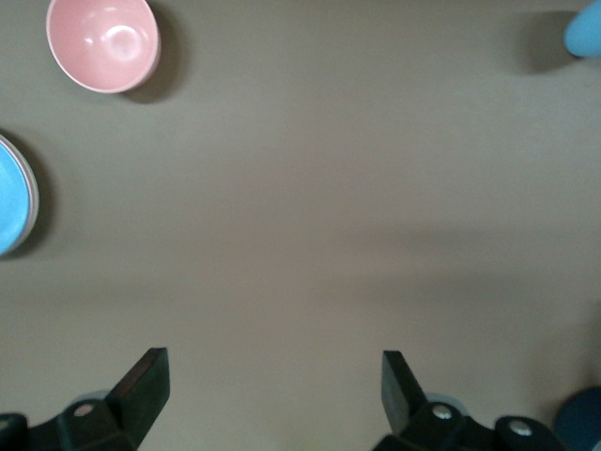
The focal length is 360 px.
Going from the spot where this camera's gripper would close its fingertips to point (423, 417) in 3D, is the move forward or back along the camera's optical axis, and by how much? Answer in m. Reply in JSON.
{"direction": "back", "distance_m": 0.061}

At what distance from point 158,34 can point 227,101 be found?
0.379 ft

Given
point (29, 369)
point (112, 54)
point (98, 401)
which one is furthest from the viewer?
point (29, 369)

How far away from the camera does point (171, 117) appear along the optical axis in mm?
515

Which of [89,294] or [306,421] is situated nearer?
[89,294]

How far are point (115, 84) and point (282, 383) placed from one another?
51.2cm

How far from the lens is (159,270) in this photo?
559 millimetres

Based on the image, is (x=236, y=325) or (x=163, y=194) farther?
(x=236, y=325)

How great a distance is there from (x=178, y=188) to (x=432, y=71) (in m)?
0.395

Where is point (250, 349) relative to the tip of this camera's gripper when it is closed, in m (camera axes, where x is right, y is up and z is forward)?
(-0.074, -0.136, 0.418)

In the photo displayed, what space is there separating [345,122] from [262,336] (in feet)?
1.151

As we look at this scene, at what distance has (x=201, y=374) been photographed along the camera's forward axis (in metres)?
0.593

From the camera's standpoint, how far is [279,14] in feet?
1.596

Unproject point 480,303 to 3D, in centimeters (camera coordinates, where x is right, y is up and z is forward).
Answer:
(27.6, -11.8, 56.2)

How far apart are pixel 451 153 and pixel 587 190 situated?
210mm

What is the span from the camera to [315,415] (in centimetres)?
60.5

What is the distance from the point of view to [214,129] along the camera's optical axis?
0.516 m

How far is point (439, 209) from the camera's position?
0.534 m

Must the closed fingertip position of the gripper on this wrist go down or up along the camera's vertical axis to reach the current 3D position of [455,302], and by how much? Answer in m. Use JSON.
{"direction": "down", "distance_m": 0.057}

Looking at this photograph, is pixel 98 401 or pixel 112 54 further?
pixel 112 54

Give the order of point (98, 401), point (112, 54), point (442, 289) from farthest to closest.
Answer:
point (442, 289) > point (112, 54) > point (98, 401)

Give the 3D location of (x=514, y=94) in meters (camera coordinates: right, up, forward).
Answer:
(0.295, 0.185, 0.502)

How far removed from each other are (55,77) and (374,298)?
562mm

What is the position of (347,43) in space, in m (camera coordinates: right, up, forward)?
(0.061, 0.250, 0.492)

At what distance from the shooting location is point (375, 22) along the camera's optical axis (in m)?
0.487

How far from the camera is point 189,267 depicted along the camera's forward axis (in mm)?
556

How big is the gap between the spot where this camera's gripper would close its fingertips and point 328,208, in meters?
0.383
